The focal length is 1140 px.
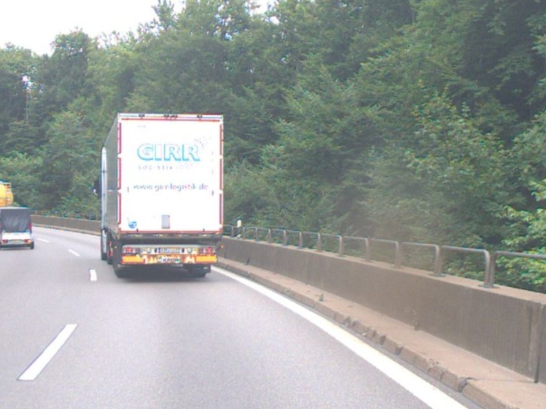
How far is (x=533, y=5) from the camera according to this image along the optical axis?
34313 mm

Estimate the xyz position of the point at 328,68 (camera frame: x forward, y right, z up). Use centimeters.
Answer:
(6705, 325, 755)

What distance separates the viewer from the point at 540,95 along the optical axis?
34653mm

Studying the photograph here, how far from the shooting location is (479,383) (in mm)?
10091

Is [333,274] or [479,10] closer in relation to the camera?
[333,274]

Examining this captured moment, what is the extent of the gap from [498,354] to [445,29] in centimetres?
3157

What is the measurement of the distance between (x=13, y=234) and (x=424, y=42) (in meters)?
20.9

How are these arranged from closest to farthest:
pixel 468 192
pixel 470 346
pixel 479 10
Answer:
1. pixel 470 346
2. pixel 468 192
3. pixel 479 10

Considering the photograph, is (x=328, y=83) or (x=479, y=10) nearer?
(x=479, y=10)

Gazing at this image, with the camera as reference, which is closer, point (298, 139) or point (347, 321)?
point (347, 321)

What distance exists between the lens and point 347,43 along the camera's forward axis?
67891mm

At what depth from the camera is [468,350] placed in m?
12.6

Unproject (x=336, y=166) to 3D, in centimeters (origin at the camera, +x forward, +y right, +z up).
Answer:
(6338, 347, 200)

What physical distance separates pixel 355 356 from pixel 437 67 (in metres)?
29.6

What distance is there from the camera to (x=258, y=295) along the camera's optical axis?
23041 mm

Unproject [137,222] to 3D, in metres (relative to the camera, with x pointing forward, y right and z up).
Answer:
(26.75, -3.17, -0.40)

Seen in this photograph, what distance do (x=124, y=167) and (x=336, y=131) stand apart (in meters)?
36.0

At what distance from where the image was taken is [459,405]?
952 centimetres

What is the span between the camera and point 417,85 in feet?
126

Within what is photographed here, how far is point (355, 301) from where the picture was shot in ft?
65.3

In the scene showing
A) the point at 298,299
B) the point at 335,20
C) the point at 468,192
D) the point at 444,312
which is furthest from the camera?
the point at 335,20

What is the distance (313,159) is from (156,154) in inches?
1347

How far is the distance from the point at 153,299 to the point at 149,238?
16.7ft
